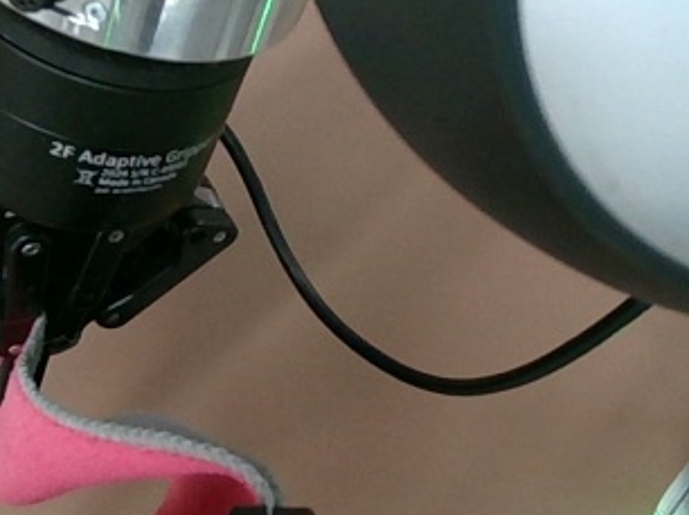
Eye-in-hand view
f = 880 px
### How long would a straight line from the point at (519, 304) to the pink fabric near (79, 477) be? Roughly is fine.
0.56m

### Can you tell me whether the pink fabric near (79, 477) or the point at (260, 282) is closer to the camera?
the pink fabric near (79, 477)

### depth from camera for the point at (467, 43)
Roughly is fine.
0.09m

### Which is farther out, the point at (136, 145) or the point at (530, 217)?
the point at (136, 145)

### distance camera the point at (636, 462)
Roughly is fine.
0.77m

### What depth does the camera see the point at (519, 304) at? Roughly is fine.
0.74m

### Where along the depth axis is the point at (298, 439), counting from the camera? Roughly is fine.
0.63m

